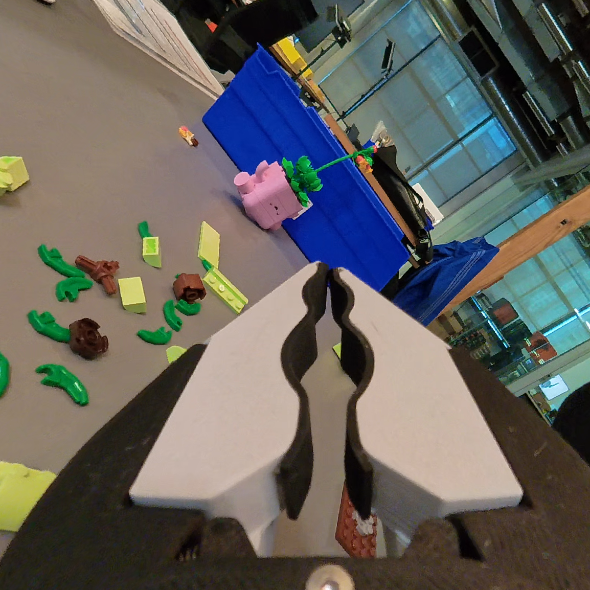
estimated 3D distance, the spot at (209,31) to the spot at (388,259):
228.6 cm
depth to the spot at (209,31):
226.6 cm
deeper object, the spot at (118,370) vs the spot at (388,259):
The spot at (388,259)
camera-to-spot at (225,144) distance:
49.5 cm
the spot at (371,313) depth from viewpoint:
10.6 cm
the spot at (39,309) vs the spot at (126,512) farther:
The spot at (39,309)
